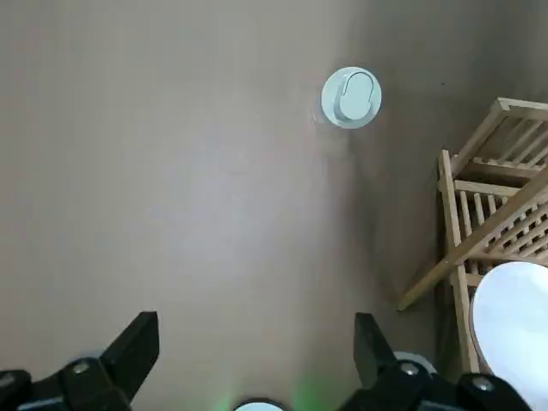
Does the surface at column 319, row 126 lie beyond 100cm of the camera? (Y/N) N.
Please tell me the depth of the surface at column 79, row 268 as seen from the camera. ~64.6cm.
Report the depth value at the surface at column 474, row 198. ~53.1cm.
